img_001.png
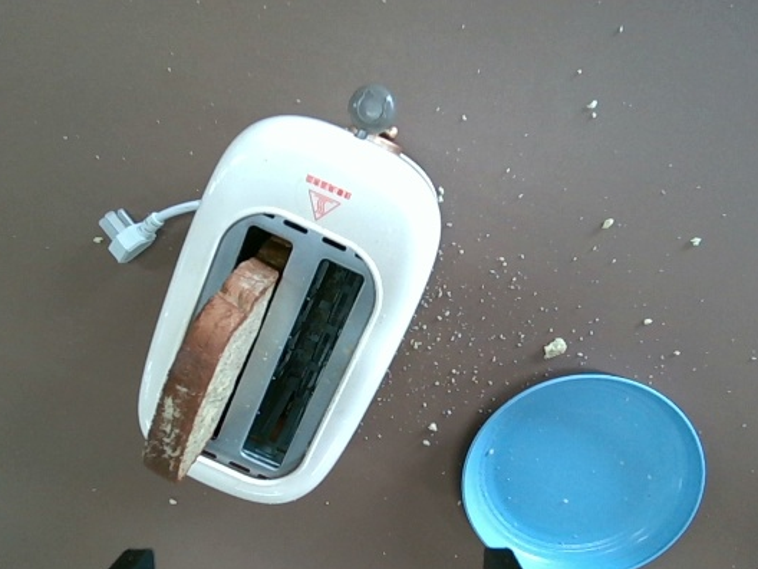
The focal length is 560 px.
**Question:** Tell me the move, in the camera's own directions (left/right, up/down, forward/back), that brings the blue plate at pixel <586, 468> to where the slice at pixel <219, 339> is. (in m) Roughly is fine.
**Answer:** left 0.26 / up 0.11 / back 0.24

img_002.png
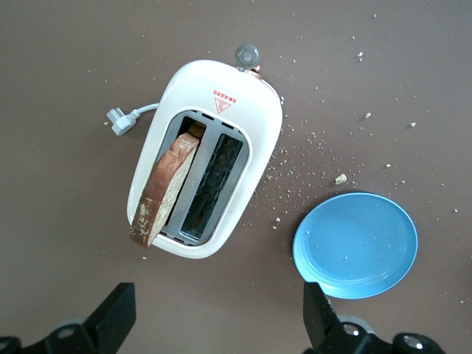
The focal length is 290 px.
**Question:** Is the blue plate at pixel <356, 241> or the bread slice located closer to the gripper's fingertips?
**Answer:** bread slice

